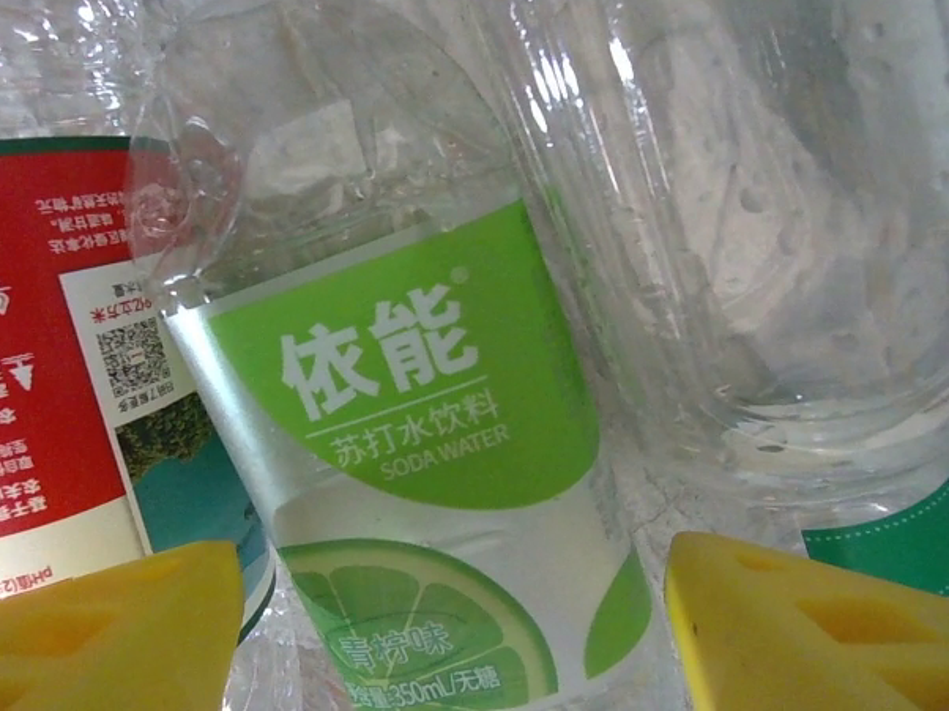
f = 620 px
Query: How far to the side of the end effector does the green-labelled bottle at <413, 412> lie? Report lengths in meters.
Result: left 0.006 m
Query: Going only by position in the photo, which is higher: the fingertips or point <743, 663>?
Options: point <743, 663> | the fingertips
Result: the fingertips
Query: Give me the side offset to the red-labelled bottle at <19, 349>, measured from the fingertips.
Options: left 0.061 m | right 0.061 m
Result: left 0.061 m
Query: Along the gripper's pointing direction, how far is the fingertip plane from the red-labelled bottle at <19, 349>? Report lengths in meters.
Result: 0.007 m
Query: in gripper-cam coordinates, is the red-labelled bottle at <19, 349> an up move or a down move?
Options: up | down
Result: up
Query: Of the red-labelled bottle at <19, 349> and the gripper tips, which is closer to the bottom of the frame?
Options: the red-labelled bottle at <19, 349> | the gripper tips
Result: the gripper tips
